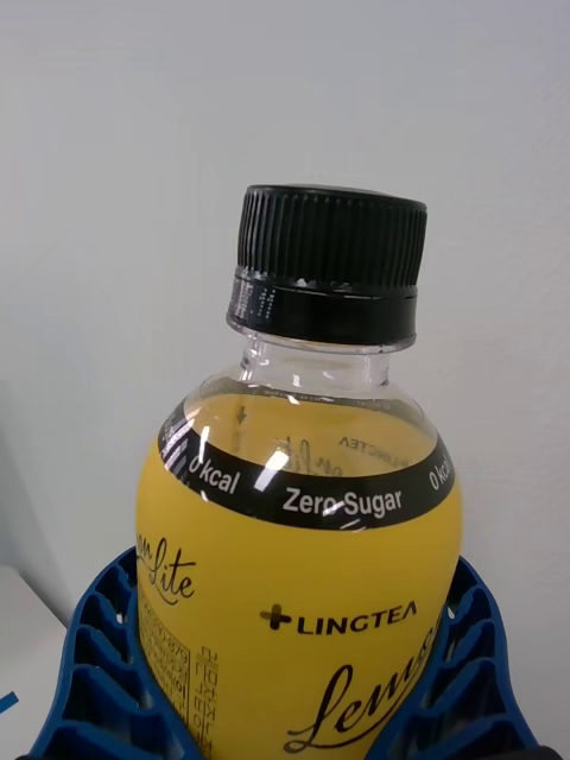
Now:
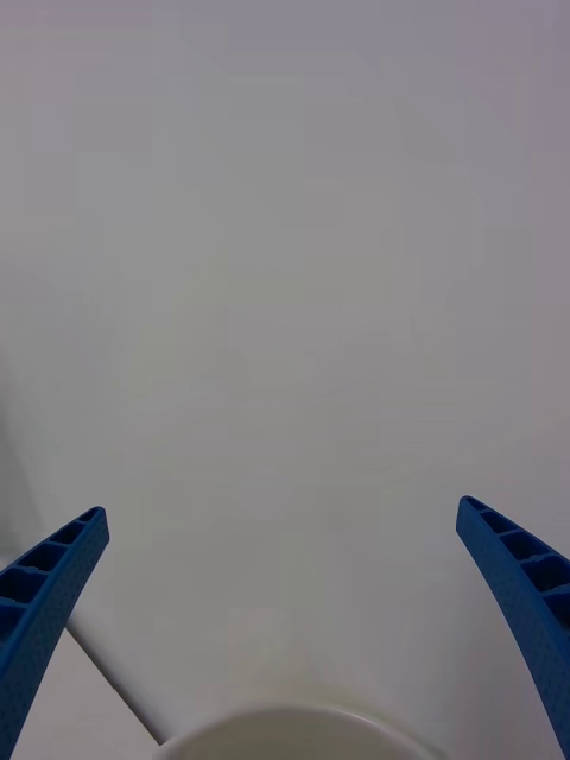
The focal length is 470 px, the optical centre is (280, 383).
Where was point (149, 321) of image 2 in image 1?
[125, 325]
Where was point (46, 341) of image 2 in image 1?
[33, 352]
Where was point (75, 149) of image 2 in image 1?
[48, 165]
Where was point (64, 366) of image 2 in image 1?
[51, 375]
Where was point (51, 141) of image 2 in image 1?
[25, 160]
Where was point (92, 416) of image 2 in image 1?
[79, 421]
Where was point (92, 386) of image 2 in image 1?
[77, 392]
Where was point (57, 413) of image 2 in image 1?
[47, 422]
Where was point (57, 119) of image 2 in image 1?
[30, 138]
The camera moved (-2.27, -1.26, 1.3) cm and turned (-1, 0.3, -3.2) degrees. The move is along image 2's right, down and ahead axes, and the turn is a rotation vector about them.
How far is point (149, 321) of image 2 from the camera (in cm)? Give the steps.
In image 1: (125, 325)
Lens distortion: small
Without the rotation = (125, 325) rotated by (1, -0.3, 3.2) degrees = (126, 308)
Shift in x = 126 - 149 = -23 px
Pixels from centre = 126 - 280 = -154 px
Depth = (focal length * move right - pixels from centre * move ahead) / shift = (470 * (-2.27) - (-154) * 1.3) / (-23) = (-1066.9 - (-200.2)) / (-23) = -866.7 / (-23) = 37.7 cm
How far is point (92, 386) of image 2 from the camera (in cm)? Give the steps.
In image 1: (77, 392)
Lens distortion: small
Without the rotation = (77, 392) rotated by (1, -0.3, 3.2) degrees = (74, 372)
Shift in x = 74 - 92 = -18 px
Pixels from centre = 74 - 280 = -206 px
Depth = (focal length * move right - pixels from centre * move ahead) / shift = (470 * (-2.27) - (-206) * 1.3) / (-18) = (-1066.9 - (-267.8)) / (-18) = -799.1 / (-18) = 44.4 cm
